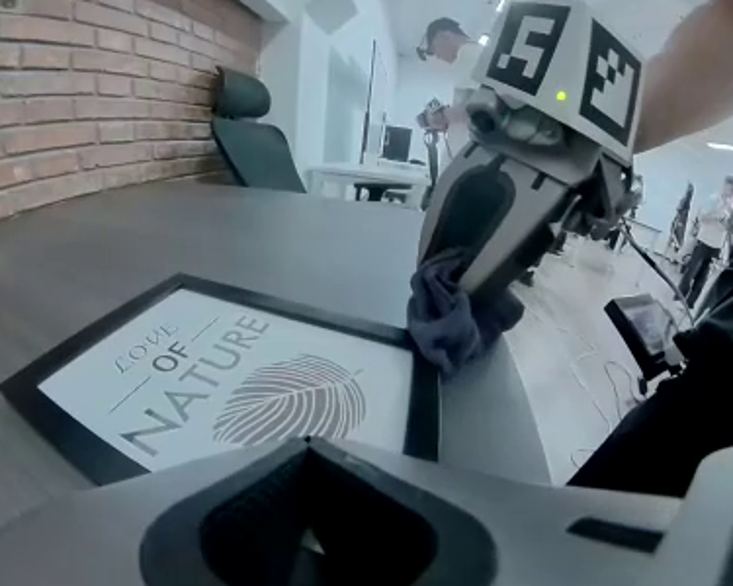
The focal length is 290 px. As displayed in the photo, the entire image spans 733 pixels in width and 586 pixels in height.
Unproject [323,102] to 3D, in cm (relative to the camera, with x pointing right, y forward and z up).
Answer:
(-19.7, 145.4, 105.0)

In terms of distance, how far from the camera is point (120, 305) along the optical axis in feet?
0.56

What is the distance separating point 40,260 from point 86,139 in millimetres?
487

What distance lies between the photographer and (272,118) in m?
1.19

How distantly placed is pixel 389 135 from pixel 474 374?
3.97 m

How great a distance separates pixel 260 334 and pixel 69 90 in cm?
75.0

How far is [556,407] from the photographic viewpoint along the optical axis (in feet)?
4.15

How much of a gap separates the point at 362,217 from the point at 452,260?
33.2cm

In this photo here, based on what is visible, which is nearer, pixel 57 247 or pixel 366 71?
pixel 57 247

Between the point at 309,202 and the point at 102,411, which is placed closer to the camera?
the point at 102,411

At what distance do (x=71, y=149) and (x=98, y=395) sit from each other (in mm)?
702

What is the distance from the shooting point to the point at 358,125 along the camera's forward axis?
2.36m

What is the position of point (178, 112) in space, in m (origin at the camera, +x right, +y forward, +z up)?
(-0.559, 0.717, 0.581)

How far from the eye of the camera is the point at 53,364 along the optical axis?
106 mm

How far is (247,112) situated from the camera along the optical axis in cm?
95.4

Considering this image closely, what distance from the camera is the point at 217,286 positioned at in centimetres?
21.7

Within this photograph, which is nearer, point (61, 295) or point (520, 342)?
point (61, 295)

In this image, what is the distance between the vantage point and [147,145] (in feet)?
2.08

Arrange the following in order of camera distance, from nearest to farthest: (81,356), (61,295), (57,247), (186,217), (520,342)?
(81,356) < (61,295) < (57,247) < (186,217) < (520,342)

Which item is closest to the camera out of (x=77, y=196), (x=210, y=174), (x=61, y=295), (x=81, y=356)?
(x=81, y=356)

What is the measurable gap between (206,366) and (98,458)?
0.07 meters

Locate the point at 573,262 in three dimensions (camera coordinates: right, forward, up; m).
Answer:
(2.600, 3.473, 0.374)

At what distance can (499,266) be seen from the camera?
17.9 centimetres
